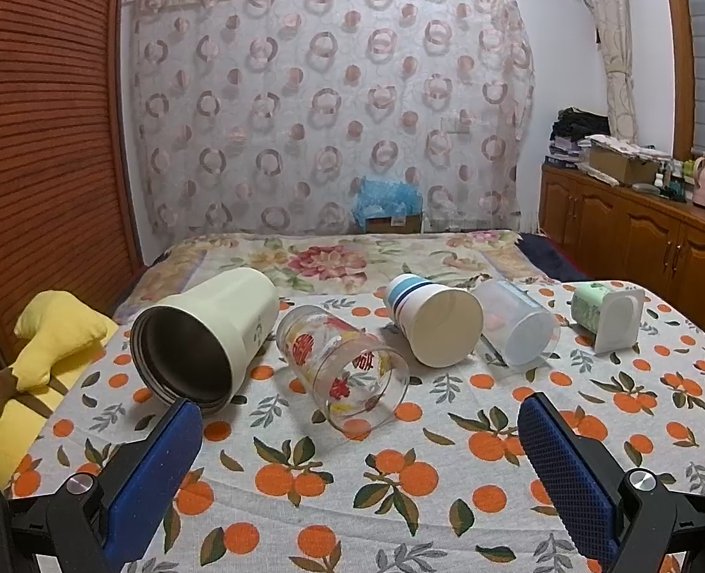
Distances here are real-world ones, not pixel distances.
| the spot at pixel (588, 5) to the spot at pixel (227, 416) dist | 285.7 centimetres |
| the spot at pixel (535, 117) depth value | 203.7 centimetres |
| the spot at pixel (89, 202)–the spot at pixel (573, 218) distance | 221.2 centimetres |
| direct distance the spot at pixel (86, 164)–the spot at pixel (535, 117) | 228.5 centimetres |
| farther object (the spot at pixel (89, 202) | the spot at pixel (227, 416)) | the spot at pixel (89, 202) |
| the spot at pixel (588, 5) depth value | 168.5 centimetres |
